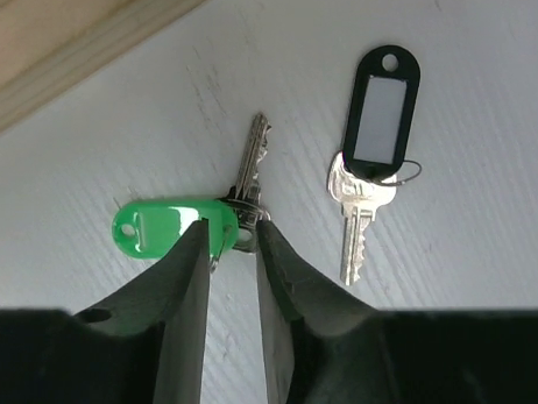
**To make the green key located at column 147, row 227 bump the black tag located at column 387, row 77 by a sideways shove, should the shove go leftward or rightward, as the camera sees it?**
rightward

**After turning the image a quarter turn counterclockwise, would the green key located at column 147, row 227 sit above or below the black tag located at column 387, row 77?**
below

